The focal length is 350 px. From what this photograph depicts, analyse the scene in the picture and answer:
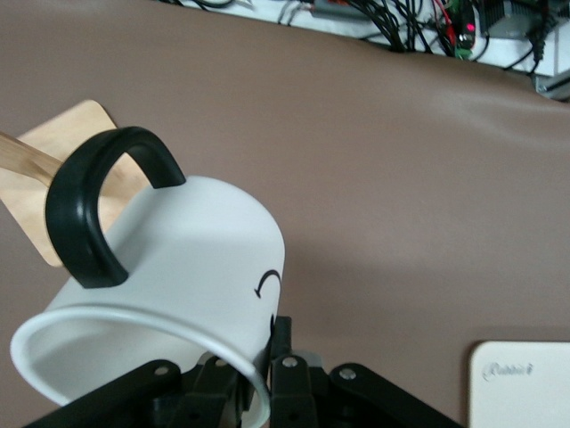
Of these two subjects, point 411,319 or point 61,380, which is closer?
point 61,380

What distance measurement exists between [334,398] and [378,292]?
420 millimetres

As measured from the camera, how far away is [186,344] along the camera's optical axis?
7.03 inches

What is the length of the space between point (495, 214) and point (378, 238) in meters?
0.206

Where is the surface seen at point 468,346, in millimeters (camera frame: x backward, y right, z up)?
(-526, 277, -198)

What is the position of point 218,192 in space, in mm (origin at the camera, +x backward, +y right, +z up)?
(-162, -32, 12)

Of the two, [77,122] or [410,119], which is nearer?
[77,122]

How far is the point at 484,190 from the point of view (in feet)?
1.808

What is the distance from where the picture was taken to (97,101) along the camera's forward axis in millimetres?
455

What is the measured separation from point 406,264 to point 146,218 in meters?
0.452

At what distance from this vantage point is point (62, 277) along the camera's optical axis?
0.433 meters

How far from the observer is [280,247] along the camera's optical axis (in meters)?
0.168

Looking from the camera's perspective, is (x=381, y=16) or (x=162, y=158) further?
(x=381, y=16)

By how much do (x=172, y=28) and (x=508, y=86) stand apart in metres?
0.541

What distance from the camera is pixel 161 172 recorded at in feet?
0.483

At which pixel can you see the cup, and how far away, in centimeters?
(179, 259), 12.3 centimeters

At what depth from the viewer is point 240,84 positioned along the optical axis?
1.612 ft

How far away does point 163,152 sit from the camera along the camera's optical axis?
13.9 centimetres
